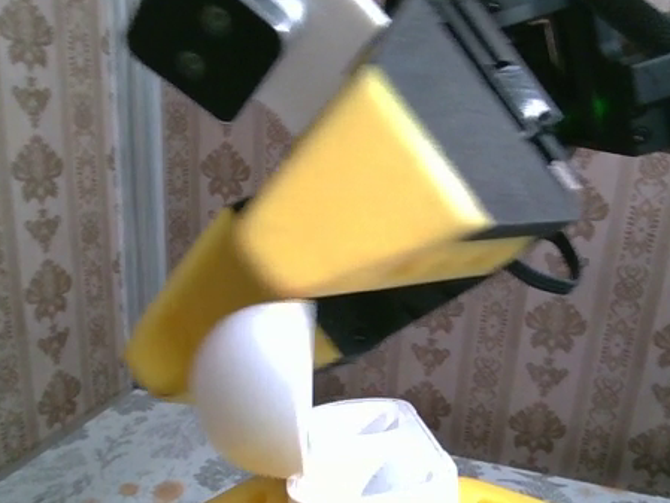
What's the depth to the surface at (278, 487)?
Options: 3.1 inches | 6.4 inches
3.1 inches

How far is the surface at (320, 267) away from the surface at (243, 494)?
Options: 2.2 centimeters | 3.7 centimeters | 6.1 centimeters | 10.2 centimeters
3.7 centimeters

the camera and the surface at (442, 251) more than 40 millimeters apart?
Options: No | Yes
Yes

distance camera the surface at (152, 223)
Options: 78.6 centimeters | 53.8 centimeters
78.6 centimeters

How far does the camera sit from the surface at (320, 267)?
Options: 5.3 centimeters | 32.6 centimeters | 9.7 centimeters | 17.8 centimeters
9.7 centimeters

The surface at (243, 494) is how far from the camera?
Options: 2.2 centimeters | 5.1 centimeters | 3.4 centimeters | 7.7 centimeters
7.7 centimeters

